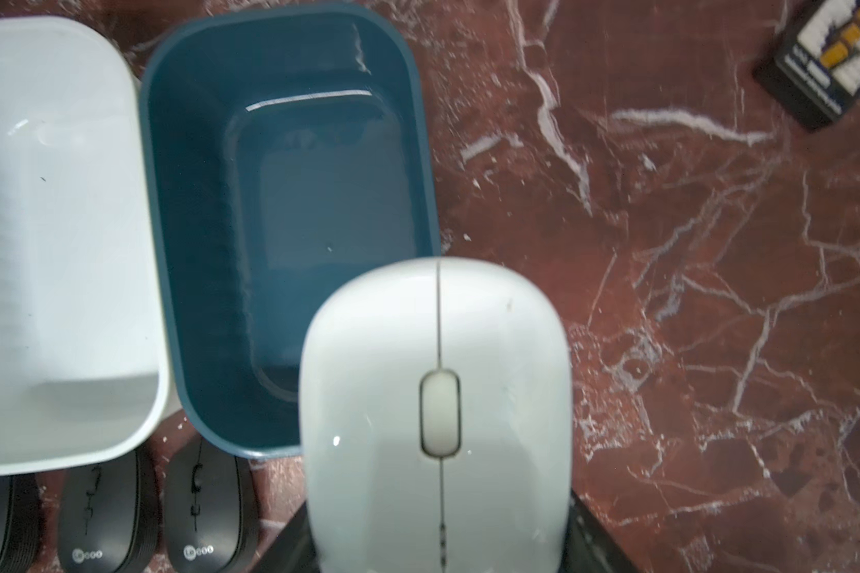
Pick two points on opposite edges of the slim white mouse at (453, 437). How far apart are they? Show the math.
Real span ≈ 5.7 cm
Edge pixels: (301, 437), (571, 437)
Apparent span = 571 − 301 = 270 px
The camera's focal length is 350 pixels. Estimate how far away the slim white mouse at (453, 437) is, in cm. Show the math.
Distance = focal length × real span ÷ apparent span = 350 × 5.7 ÷ 270 = 7.4 cm
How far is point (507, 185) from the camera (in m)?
0.27
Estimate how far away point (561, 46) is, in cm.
27.1
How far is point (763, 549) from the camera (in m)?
0.28
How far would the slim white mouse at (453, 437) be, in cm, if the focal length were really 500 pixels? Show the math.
Distance = focal length × real span ÷ apparent span = 500 × 5.7 ÷ 270 = 10.6 cm
